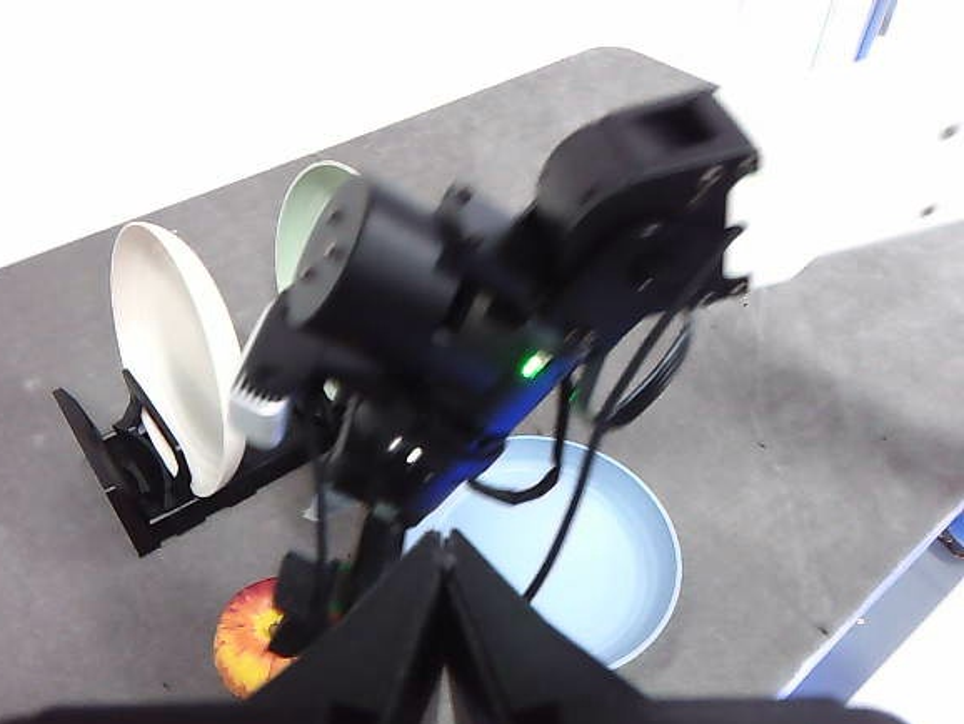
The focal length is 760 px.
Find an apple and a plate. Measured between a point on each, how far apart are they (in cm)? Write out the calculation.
Apple: at (247, 666), depth ≈ 44.0 cm
Plate: at (175, 337), depth ≈ 58.2 cm
Difference across the image ≈ 22.2 cm
Depth difference = 58.2 - 44.0 = 14.2 cm
Total distance = √(difference across the image² + depth difference²) = √(22.2² + 14.2²) = 26.4 cm
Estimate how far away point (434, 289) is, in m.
0.27
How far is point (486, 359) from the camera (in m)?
0.29
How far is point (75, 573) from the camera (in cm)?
54.9
